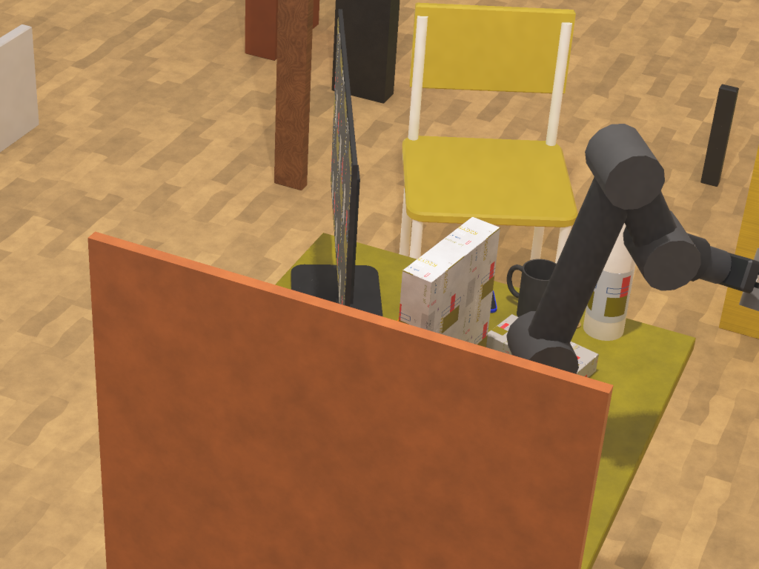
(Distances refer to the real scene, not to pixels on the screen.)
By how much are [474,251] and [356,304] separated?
40.1 centimetres

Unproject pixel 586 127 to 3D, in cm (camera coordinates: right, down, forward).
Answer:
(71.7, -54.5, 532.9)

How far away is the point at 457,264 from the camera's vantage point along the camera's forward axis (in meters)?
2.530

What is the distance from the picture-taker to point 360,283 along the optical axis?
2.964m

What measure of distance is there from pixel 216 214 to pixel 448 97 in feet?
3.764

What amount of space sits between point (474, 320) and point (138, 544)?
2.245 feet

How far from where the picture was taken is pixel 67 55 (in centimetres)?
556.8

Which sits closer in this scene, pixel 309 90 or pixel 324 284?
pixel 324 284

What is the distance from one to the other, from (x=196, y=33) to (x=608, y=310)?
330.5 centimetres

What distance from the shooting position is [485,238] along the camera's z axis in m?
2.591

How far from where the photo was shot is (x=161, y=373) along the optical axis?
233.6 cm

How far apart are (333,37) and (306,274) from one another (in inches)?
117.67

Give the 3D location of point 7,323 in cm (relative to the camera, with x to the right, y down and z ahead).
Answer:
(-101.0, 10.6, 417.3)

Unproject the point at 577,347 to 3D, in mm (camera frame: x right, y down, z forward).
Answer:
(358, 114, 2777)

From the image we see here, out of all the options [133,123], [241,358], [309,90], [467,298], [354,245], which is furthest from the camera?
[133,123]

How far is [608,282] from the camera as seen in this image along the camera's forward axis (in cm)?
279.9

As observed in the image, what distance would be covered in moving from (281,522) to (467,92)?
3.311 m

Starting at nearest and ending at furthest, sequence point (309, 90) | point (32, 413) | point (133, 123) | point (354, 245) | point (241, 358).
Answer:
point (241, 358) < point (354, 245) < point (32, 413) < point (309, 90) < point (133, 123)

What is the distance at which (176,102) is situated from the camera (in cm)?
530.7

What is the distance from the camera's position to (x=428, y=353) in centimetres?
210.5

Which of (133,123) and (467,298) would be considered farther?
(133,123)

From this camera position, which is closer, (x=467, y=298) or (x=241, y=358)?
(x=241, y=358)

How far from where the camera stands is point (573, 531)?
2.159 meters
